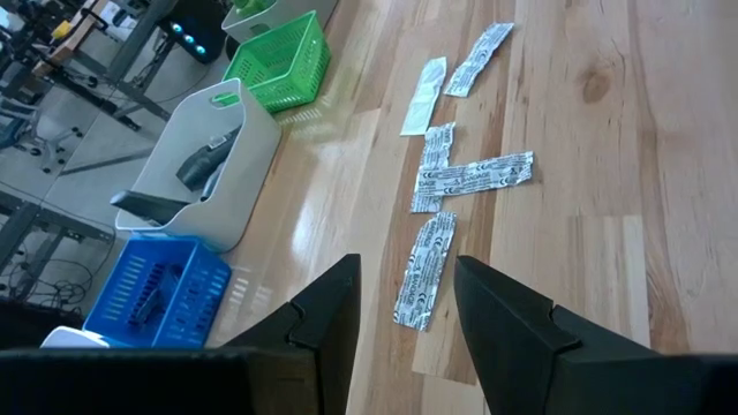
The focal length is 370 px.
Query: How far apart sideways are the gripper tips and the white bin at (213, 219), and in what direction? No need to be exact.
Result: For the fingers to line up with the white bin at (213, 219), the hand should shift 7 in left.
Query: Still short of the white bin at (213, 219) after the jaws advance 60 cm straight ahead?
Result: no
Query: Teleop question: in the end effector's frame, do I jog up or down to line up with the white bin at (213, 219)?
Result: In gripper coordinates, pointing straight at the white bin at (213, 219) requires the gripper to move down.
